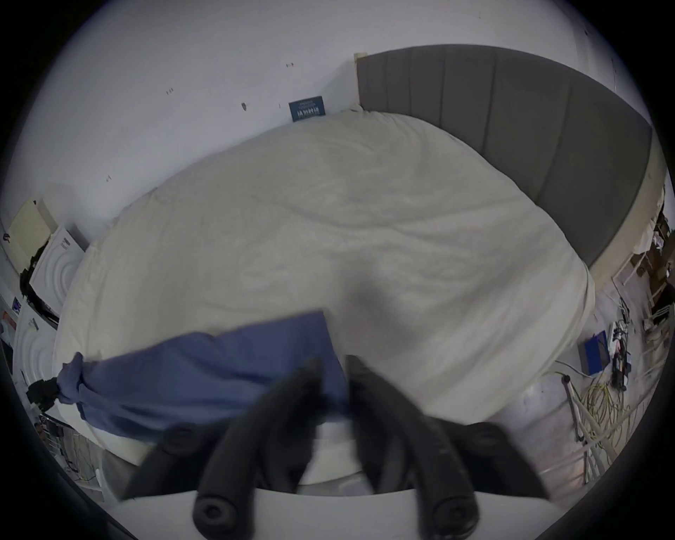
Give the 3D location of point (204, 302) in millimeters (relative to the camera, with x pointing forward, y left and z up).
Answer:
(238, 187, -45)

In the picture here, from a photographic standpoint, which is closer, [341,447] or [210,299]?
[341,447]

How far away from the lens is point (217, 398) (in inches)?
6.11

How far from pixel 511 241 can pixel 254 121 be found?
1160 mm

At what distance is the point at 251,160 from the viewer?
51.8cm

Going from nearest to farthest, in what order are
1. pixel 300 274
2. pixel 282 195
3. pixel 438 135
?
pixel 300 274
pixel 282 195
pixel 438 135

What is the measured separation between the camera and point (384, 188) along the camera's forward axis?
308mm

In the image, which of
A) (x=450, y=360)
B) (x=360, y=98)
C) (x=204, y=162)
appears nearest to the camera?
(x=450, y=360)

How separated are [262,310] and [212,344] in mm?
74

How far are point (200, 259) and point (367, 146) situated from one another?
43.7 cm

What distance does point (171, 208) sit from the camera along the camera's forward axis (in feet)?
1.49

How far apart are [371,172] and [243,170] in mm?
369

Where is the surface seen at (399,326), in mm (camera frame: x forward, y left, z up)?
(187, -61, -55)

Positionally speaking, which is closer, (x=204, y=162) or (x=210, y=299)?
(x=210, y=299)

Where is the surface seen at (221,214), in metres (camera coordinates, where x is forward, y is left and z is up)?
(0.355, 0.237, 0.115)

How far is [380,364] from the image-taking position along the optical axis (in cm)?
16.9

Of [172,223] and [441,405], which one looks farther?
[172,223]

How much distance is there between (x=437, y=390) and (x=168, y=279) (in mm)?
424

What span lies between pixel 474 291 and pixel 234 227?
373 mm

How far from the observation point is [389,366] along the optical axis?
166mm

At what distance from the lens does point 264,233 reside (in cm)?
29.2

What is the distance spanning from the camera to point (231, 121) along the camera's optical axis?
2.452 ft

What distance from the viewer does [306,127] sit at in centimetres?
67.4
